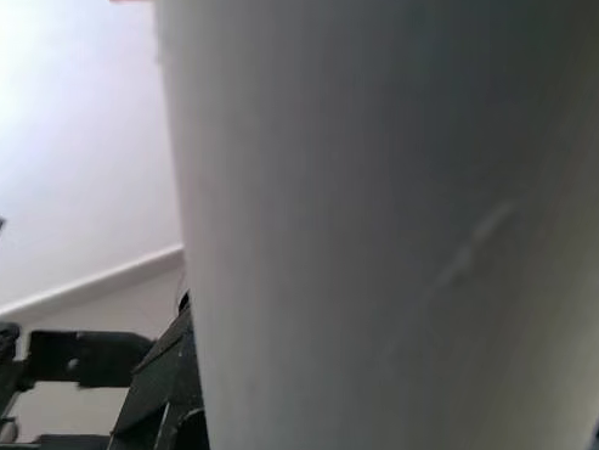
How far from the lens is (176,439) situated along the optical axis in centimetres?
6.3

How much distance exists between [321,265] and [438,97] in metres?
0.02

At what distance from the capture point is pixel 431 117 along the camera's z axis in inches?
1.63

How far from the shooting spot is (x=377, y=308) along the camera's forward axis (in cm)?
4.9

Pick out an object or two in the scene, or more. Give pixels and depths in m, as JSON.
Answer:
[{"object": "leg", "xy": [416, 211], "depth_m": 0.045}]

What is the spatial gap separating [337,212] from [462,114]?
1.4 centimetres

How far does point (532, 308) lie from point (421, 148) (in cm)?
2.0

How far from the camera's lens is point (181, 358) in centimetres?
7.3

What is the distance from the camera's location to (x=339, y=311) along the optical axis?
5.0cm

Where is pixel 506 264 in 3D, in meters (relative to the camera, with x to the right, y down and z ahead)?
(0.019, 0.004, 0.046)

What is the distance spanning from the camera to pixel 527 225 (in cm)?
4.5

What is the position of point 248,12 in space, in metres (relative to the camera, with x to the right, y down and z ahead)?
(-0.005, -0.019, 0.043)

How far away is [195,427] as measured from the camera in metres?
0.07

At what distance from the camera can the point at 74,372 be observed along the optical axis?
7.33 inches

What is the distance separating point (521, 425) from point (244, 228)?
3.8 centimetres
